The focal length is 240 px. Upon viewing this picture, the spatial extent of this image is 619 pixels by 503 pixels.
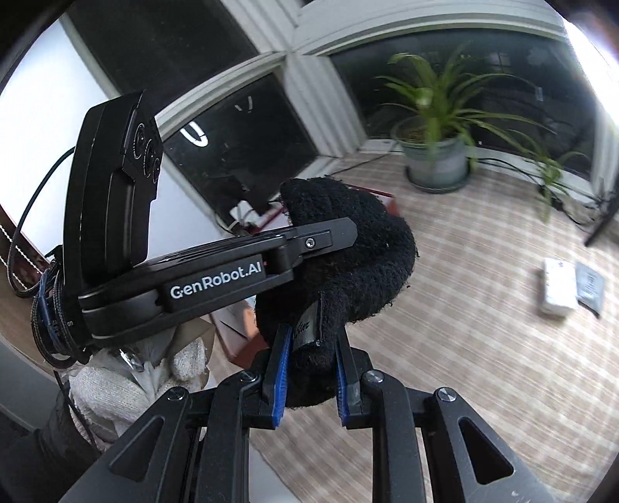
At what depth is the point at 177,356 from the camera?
0.100 m

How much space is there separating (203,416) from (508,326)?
32.1 cm

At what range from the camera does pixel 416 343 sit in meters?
0.269

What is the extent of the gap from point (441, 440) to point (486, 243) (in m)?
0.352

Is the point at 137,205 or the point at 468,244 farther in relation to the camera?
the point at 468,244

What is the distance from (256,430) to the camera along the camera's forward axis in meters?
0.285

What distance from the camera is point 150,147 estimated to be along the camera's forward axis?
94mm

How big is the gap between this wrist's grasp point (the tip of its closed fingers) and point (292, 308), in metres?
0.022

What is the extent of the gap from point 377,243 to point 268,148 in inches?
21.15

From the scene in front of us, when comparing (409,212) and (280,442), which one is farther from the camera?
(409,212)

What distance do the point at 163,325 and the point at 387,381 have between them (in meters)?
0.074

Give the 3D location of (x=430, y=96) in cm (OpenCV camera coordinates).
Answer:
(14.5, -20.6, 20.4)

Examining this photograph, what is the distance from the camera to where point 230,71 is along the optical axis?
0.383 metres

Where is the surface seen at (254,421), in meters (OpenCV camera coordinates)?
(-0.017, 0.048, 0.062)

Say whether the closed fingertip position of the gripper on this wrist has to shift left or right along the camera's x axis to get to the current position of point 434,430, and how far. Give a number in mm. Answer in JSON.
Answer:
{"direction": "right", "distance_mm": 37}

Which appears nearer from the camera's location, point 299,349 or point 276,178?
point 299,349

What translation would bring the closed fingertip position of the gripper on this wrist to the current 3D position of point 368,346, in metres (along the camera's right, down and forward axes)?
(0.077, 0.066, 0.170)

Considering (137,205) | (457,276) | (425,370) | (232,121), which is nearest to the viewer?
(137,205)

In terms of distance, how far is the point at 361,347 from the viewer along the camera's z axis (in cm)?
30.3

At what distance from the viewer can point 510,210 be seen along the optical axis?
29.8cm

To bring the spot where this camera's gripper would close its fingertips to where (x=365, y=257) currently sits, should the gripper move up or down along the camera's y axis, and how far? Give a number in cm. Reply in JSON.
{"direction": "up", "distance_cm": 4.3}

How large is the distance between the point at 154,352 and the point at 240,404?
5.8 cm

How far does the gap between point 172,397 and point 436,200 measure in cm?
47.0

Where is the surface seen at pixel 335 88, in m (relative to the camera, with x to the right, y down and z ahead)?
(0.068, -0.474, 0.495)

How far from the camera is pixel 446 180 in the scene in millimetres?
372

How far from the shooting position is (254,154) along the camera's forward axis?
1.786ft

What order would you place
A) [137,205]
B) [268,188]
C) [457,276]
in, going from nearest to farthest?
[137,205] → [457,276] → [268,188]
